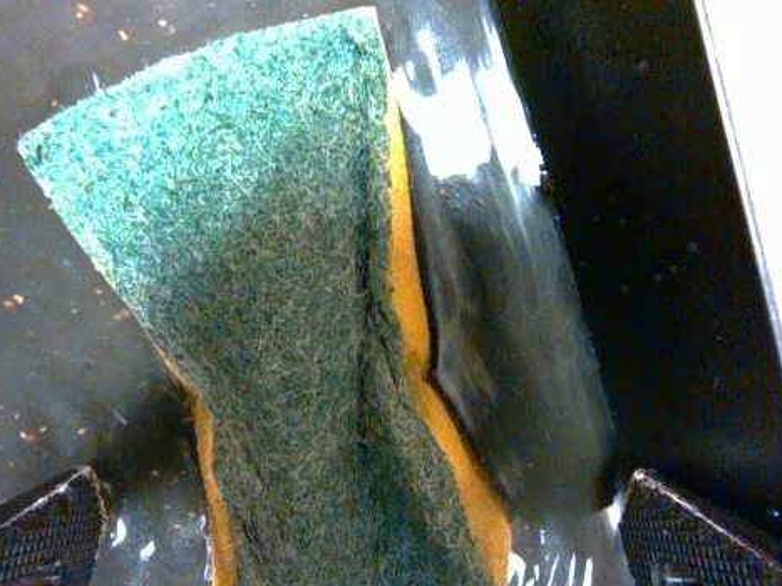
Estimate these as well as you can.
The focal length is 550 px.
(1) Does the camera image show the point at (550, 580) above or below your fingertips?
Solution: Below
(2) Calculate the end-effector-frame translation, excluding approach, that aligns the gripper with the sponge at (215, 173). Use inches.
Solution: Left by 0.8 in, up by 2.1 in
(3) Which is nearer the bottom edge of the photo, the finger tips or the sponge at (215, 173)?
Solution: The finger tips
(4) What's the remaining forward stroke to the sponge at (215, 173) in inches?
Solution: 0.4 in
